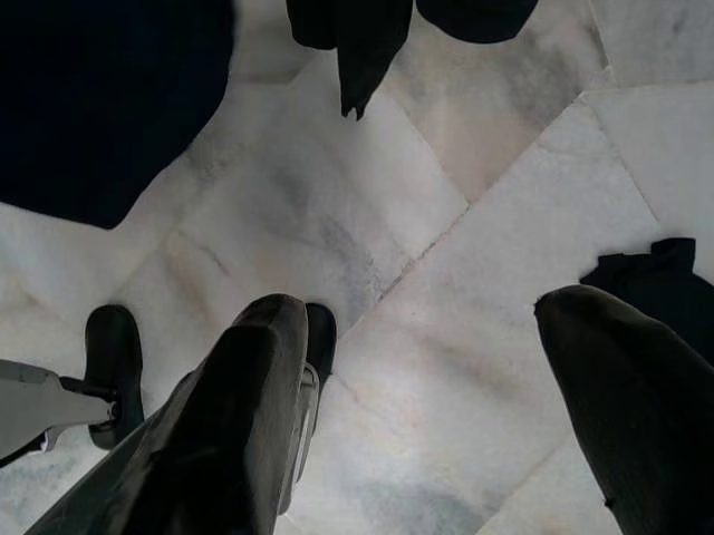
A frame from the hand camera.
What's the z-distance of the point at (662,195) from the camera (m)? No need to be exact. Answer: 0.63 m
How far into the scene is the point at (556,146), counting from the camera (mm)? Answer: 618 mm
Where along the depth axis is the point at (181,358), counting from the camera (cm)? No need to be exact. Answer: 61 cm
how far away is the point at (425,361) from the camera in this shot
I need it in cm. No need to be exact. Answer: 62 cm
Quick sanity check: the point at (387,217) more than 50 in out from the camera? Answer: No
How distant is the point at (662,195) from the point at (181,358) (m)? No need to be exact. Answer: 0.71 m
